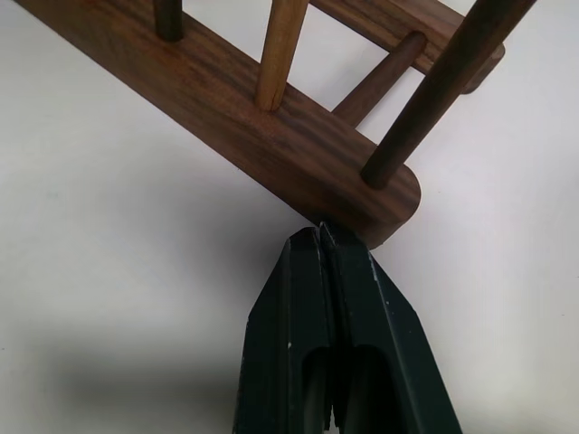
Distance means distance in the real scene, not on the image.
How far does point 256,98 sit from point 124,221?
2.02 inches

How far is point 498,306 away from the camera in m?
0.109

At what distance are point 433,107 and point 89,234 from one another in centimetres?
9.2

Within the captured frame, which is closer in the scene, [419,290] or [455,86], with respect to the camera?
[455,86]

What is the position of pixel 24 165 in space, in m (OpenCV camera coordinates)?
(-0.076, -0.015, 0.103)

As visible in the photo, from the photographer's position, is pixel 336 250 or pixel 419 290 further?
pixel 419 290

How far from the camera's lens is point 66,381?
0.081 meters

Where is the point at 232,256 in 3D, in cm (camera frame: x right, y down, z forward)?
(-1.5, 1.1, 10.1)

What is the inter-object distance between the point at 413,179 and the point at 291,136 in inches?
1.40

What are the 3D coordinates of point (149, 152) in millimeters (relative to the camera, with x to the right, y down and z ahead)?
(-43, -20, 112)

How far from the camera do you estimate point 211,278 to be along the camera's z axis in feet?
0.322

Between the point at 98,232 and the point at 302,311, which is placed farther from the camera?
the point at 98,232

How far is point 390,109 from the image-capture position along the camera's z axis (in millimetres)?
145

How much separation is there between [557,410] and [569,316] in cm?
3.1

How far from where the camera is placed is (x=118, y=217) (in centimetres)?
10.1

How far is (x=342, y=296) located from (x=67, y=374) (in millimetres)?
66

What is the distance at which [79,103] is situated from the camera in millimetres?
116

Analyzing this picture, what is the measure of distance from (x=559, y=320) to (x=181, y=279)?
0.117 meters

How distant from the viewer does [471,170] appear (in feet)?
0.427

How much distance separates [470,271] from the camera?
0.365 ft

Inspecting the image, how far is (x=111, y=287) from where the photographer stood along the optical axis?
9.2 centimetres
